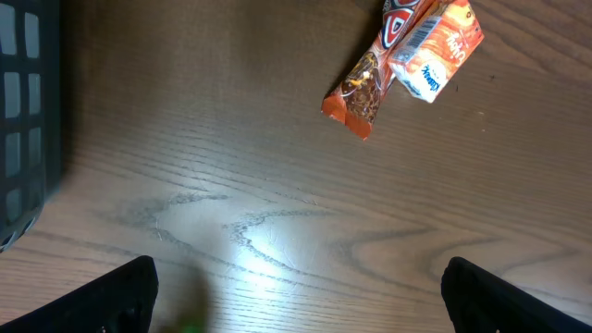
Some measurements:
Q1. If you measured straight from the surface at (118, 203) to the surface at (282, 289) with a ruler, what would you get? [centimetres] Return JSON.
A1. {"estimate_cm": 18.1}

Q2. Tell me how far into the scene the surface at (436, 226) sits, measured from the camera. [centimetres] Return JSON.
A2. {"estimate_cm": 32.6}

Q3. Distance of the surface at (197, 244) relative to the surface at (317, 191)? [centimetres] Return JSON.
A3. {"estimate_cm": 12.8}

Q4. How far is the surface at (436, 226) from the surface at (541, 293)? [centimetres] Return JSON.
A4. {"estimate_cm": 18.7}

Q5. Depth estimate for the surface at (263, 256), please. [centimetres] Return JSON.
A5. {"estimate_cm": 30.5}

